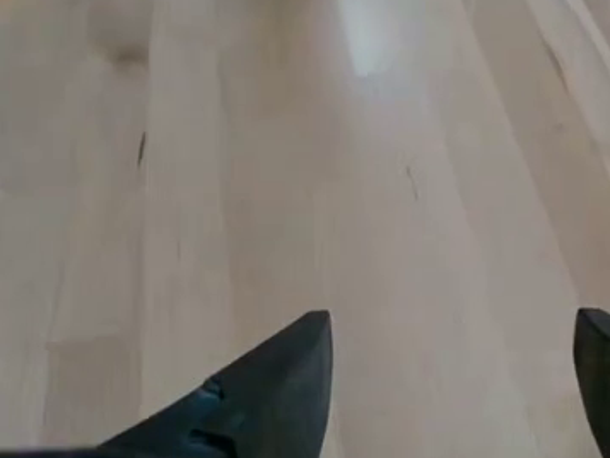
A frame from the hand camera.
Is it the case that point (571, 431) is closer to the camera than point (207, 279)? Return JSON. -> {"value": true}
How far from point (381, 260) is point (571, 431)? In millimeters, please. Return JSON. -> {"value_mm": 133}
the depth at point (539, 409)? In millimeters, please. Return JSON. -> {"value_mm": 259}
